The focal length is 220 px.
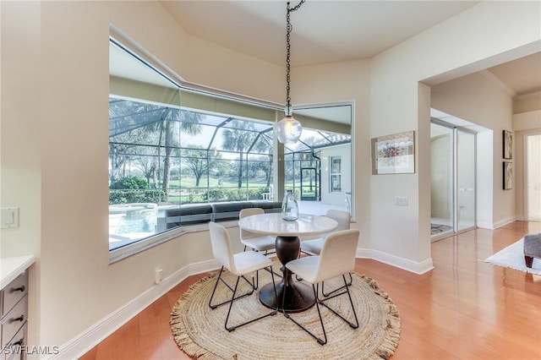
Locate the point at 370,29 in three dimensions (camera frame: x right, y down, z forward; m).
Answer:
(1.28, -1.93, 2.85)

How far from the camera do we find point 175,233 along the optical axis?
2.79m

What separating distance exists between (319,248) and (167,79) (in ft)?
9.30

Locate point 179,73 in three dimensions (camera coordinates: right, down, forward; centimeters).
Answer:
(-116, -135, 284)

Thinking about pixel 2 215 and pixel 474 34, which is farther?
pixel 474 34

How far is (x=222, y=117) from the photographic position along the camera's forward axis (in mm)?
3566

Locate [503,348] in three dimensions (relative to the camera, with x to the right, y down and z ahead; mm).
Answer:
(1744, 1263, 1667)

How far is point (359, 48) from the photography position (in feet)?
10.8

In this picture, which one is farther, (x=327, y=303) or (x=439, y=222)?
(x=439, y=222)

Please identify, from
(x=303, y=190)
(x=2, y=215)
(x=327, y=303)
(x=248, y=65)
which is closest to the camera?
(x=2, y=215)

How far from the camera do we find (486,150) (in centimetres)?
551

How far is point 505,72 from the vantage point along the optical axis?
15.5 feet

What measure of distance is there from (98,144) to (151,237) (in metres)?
1.13

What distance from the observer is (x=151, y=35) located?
235cm

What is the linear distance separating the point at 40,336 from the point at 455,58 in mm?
4548

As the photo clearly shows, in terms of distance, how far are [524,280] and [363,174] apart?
2271 mm

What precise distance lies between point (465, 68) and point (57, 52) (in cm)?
393

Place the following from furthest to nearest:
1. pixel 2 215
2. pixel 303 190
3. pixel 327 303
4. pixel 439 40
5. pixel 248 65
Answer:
1. pixel 303 190
2. pixel 248 65
3. pixel 439 40
4. pixel 327 303
5. pixel 2 215

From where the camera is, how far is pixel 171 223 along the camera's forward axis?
2.90 meters

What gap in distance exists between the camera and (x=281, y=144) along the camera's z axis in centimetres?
396

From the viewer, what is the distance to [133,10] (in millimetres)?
2115

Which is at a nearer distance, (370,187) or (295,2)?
(295,2)

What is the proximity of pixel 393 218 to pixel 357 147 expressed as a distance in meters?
1.21
